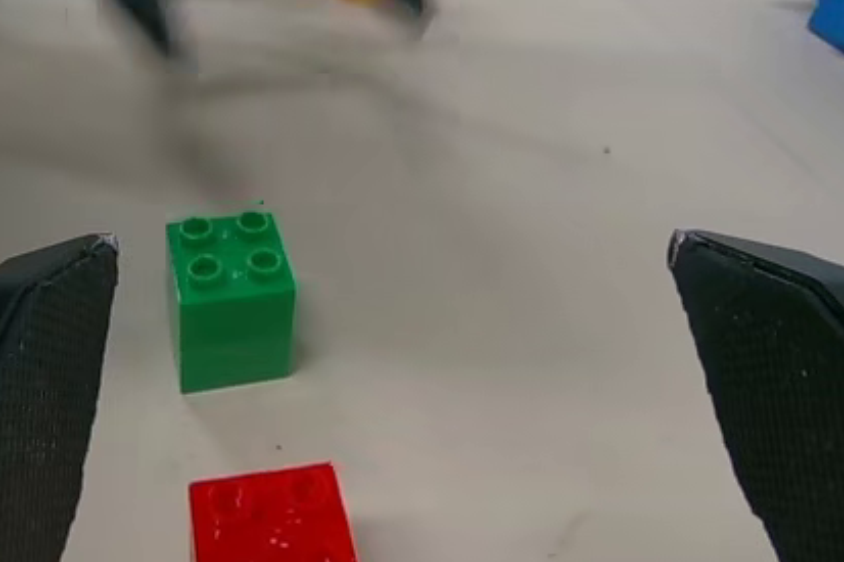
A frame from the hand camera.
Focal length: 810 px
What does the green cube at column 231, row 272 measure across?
Close to 3.1 cm.
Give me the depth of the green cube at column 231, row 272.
Depth: 20.8 cm.
